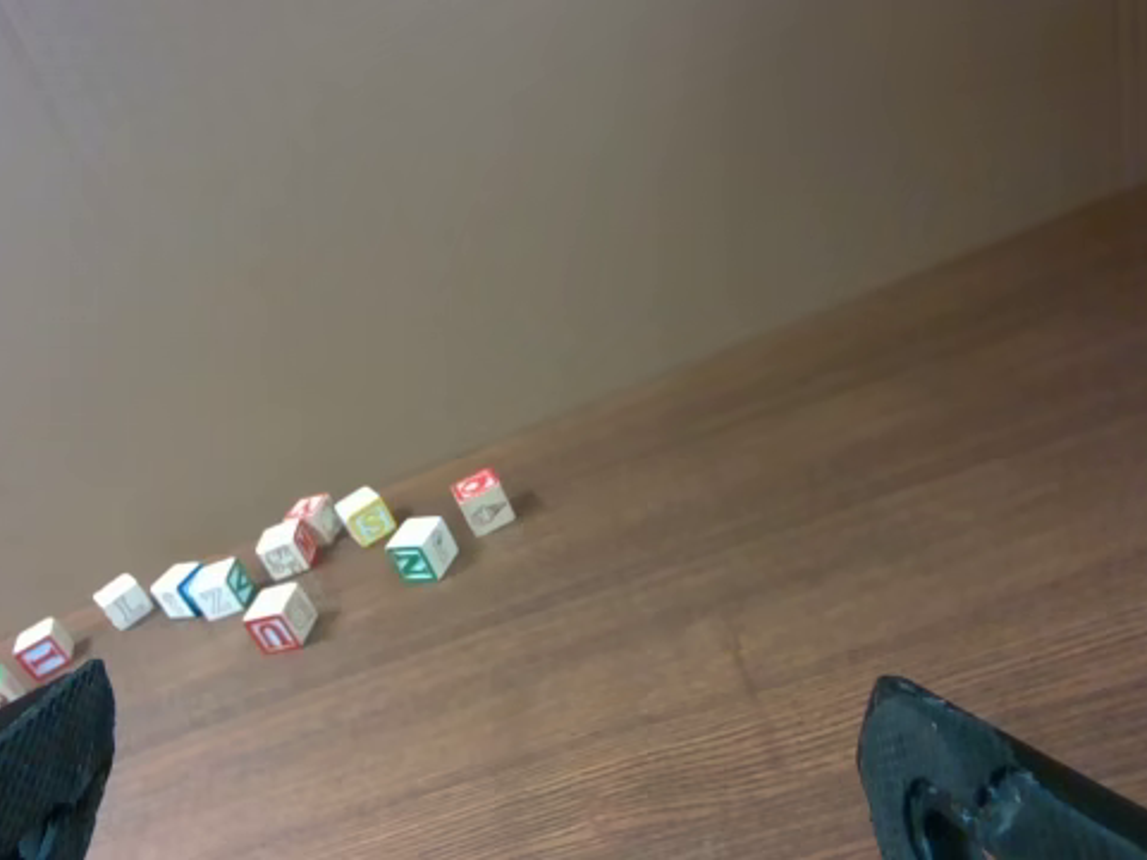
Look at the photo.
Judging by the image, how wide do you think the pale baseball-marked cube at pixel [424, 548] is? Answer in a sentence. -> For the pale baseball-marked cube at pixel [424, 548], the width is 4.0 cm.
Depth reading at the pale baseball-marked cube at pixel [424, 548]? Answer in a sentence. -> Along the camera's viewing axis, the pale baseball-marked cube at pixel [424, 548] is 47.7 cm out.
